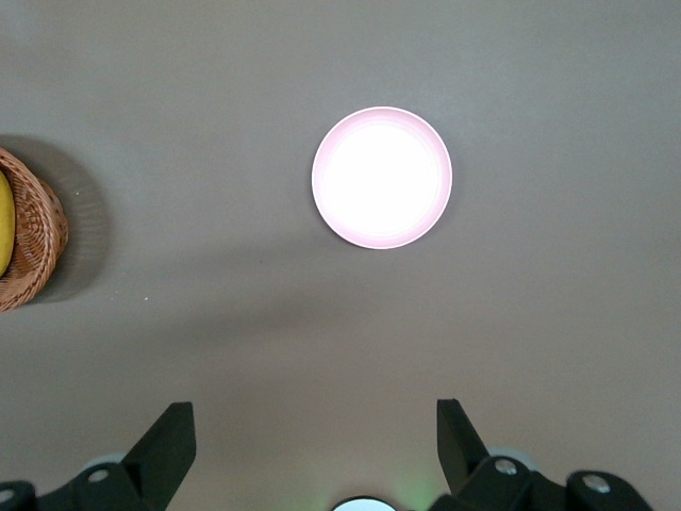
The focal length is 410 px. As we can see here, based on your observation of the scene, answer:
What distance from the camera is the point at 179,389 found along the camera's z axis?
668 millimetres

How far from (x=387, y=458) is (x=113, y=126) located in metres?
0.675

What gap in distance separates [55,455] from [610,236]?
3.168 ft

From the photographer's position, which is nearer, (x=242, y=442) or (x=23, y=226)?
(x=23, y=226)

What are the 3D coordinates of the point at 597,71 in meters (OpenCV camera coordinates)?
(0.357, -0.260, 0.572)

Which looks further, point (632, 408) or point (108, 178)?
point (632, 408)

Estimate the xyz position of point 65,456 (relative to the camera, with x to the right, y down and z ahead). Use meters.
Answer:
(-0.471, 0.337, 0.692)

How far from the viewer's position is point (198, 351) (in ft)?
2.151

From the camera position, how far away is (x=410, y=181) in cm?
59.5

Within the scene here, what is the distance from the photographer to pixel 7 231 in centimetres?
57.6

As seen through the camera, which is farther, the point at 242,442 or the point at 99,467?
the point at 242,442

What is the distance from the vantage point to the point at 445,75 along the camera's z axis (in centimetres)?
57.3

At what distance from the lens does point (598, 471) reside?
2.290ft

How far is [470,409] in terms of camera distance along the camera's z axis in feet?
2.213

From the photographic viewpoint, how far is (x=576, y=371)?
66.1 cm

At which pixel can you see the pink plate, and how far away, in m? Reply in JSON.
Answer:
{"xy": [382, 177], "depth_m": 0.595}

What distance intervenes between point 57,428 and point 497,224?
786 mm

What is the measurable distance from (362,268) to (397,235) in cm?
7.3
